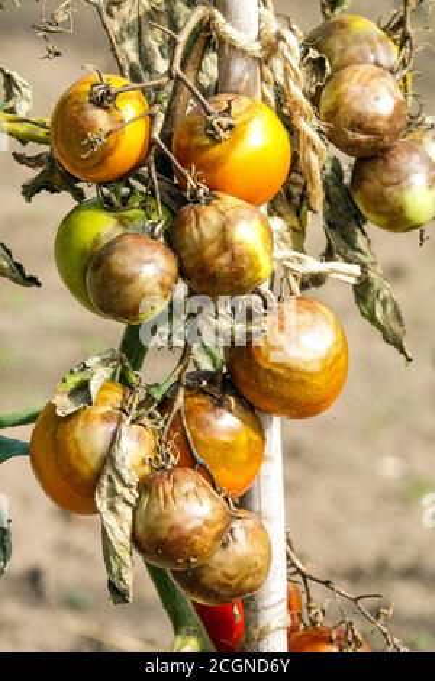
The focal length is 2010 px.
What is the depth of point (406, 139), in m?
0.962
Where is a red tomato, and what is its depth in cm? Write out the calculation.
Position in the image: (224, 623)
Endpoints: (200, 603), (238, 646)
Size in the image = sqrt((238 - 200)^2 + (646 - 603)^2) = 57 px
Real size: about 3.0 cm
Depth = focal length * real size / size in the image = 2010 * 3.0 / 57 = 105.8 cm
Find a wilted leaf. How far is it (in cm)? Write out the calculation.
Position in the image: (363, 257)
Endpoints: (328, 160), (408, 360)
Size in the image = sqrt((408 - 328)^2 + (360 - 160)^2) = 215 px
Real size: about 10.6 cm
Depth = focal length * real size / size in the image = 2010 * 10.6 / 215 = 99.1 cm
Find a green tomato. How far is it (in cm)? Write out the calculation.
Position in the image: (94, 238)
Endpoints: (60, 271), (151, 197)
Size in the image = sqrt((151 - 60)^2 + (271 - 197)^2) = 117 px
Real size: about 5.2 cm
Depth = focal length * real size / size in the image = 2010 * 5.2 / 117 = 89.3 cm
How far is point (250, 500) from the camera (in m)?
0.962
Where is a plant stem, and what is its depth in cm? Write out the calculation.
Position in the image: (158, 574)
Endpoints: (126, 328), (202, 649)
Size in the image = sqrt((202 - 126)^2 + (649 - 328)^2) = 330 px
Real size: about 16.8 cm
Depth = focal length * real size / size in the image = 2010 * 16.8 / 330 = 102.3 cm
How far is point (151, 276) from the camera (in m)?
0.837
